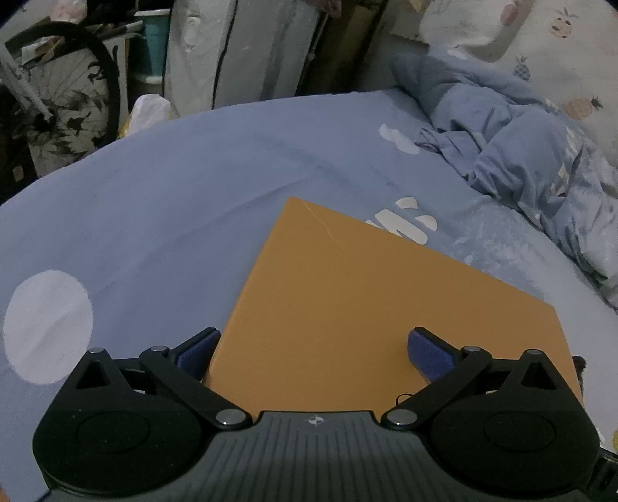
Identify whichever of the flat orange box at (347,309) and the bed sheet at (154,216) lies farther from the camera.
That would be the bed sheet.
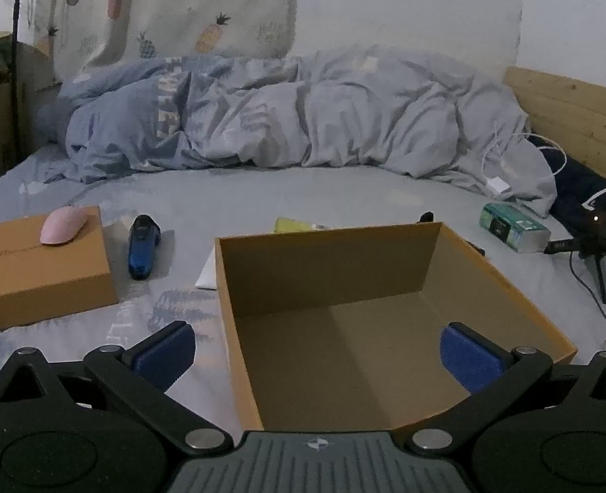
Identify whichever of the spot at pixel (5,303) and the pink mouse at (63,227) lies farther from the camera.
That would be the pink mouse at (63,227).
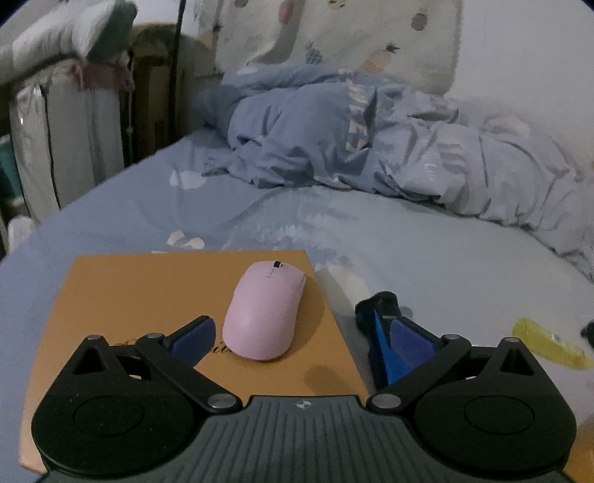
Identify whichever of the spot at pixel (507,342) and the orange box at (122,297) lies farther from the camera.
That would be the orange box at (122,297).
